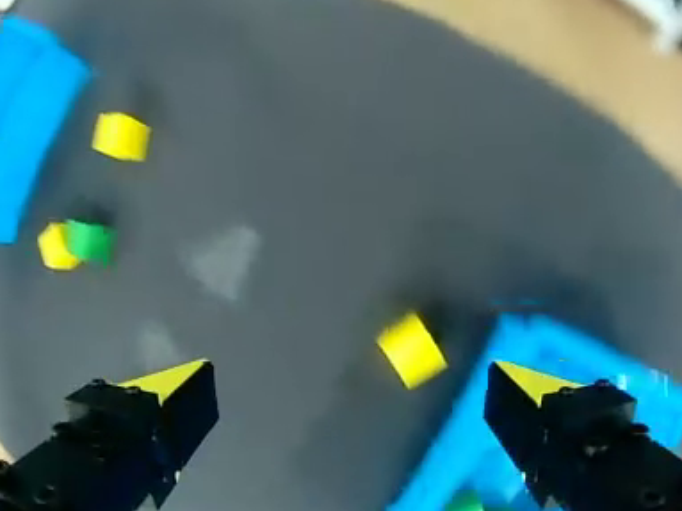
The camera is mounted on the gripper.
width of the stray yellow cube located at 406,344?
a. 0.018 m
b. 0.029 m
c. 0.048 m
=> b.
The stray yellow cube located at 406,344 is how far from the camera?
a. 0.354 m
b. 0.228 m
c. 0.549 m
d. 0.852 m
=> b.
